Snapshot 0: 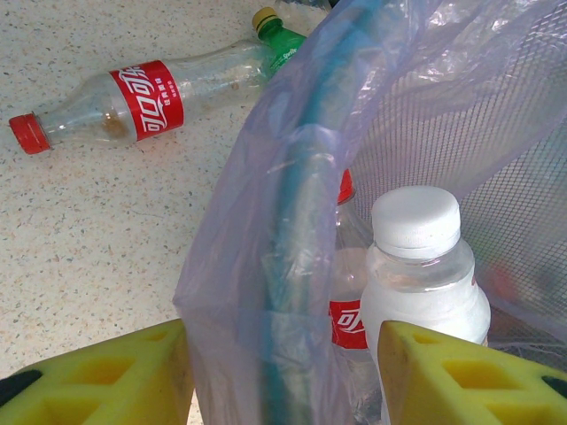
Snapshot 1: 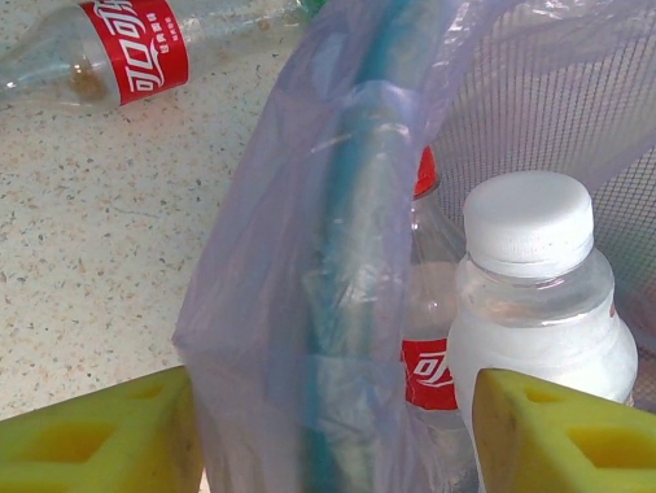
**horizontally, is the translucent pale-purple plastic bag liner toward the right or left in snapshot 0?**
right

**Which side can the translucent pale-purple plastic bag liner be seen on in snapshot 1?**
right

